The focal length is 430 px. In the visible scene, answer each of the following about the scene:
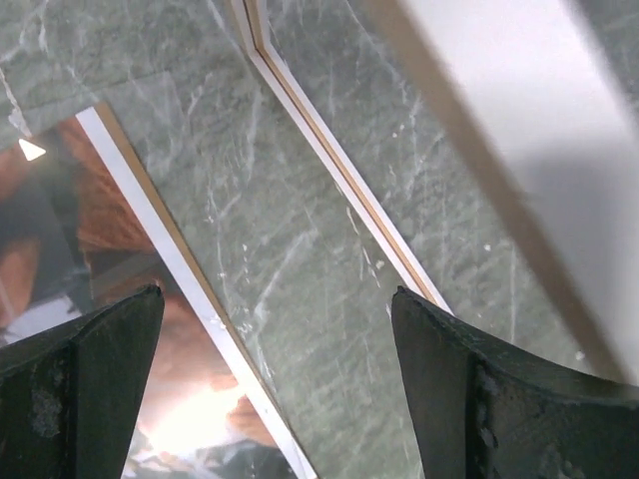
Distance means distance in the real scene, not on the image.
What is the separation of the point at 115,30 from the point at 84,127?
8.6 centimetres

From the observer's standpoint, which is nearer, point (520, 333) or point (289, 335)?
point (289, 335)

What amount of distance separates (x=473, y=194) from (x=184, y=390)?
0.331 metres

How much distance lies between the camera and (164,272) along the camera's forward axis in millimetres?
370

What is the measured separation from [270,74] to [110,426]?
336mm

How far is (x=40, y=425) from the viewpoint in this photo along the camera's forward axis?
0.075 meters

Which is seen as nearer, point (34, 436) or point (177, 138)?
point (34, 436)

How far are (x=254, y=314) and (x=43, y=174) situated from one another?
8.54 inches

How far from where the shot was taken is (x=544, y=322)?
0.457 meters

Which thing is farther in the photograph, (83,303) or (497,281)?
(497,281)

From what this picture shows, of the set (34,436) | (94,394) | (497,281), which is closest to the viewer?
(34,436)

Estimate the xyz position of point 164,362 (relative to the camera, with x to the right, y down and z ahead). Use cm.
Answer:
(-14.0, 11.1, 37.7)

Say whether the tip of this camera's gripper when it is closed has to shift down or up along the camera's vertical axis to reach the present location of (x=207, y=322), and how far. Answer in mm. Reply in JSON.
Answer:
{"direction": "down", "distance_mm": 57}

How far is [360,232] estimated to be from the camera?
1.341 ft

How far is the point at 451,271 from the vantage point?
0.431 meters

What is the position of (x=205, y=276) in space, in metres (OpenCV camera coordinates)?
(-0.103, 0.034, 0.382)

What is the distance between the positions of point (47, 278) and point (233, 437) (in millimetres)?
219

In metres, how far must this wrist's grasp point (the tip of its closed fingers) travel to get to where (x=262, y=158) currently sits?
0.256

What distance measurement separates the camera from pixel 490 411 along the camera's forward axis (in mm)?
78

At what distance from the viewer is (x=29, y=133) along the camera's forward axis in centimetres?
34.3

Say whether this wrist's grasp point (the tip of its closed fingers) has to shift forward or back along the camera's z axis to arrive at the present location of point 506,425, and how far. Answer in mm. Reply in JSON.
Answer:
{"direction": "back", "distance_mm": 76}

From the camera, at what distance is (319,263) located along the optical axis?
403 mm

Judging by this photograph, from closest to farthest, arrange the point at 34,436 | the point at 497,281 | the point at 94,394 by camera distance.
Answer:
the point at 34,436 < the point at 94,394 < the point at 497,281

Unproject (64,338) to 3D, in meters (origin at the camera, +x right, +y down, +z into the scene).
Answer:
(-0.057, 0.022, 0.092)

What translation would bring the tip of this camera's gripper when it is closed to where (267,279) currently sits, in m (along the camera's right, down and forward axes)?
(-0.033, 0.019, 0.246)

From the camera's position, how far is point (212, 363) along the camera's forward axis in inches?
15.19

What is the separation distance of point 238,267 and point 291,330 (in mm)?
77
